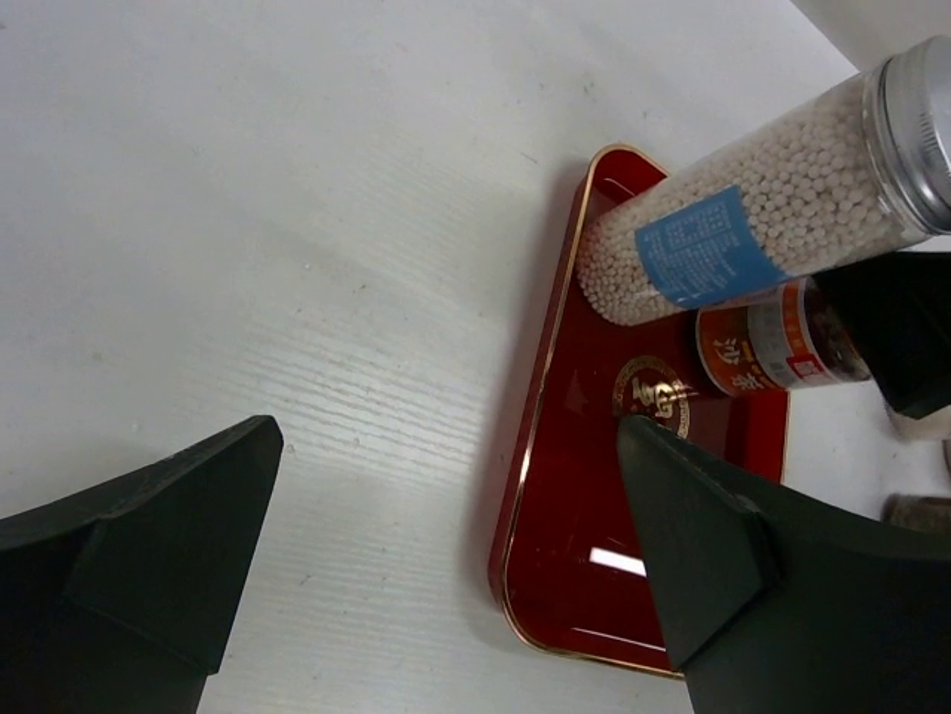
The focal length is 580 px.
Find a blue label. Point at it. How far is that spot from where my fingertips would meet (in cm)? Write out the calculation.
Where the fingertips would meet: at (445, 430), depth ≈ 14.9 cm
Blue label: at (702, 256), depth ≈ 22.1 cm
Ahead = object depth − fingertip depth = 22.1 − 14.9 = 7.2 cm
Right of the fingertips ≈ 9.6 cm
Down from the fingertips ≈ -5.8 cm
Distance = √(ahead² + right² + down²) = √(7.2² + 9.6² + (-5.8)²) = 13.3 cm
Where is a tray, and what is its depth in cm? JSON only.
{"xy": [566, 565], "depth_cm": 25.4}
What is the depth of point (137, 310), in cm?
18.9
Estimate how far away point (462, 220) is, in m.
0.260
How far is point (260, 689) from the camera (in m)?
0.188
